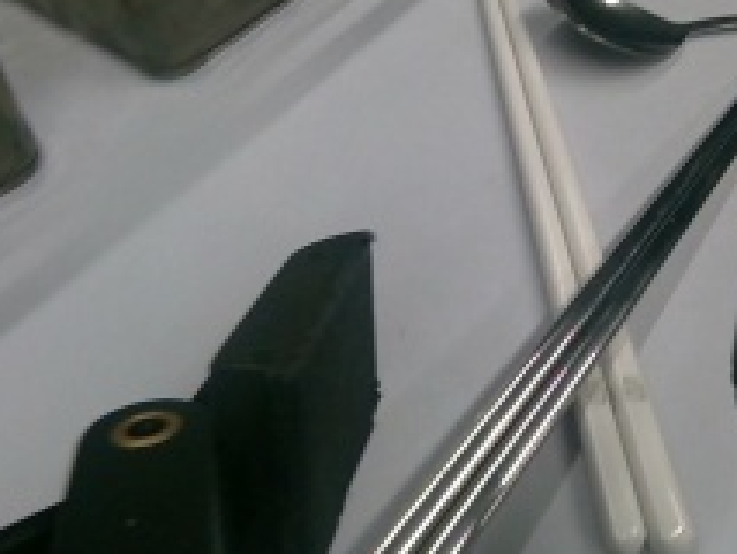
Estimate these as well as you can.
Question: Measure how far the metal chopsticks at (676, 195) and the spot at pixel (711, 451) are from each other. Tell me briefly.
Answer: Best guess: 6.9 centimeters.

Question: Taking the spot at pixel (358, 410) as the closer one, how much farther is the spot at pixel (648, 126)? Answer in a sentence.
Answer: The gap is 10.9 centimeters.

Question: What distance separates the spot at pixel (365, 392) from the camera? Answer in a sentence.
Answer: I'd say 9.6 centimeters.

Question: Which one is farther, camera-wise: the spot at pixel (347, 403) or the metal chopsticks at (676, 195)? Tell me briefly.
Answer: The metal chopsticks at (676, 195), by depth.

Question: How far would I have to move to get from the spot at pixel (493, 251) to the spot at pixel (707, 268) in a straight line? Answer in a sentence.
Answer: I get 5.3 centimeters.

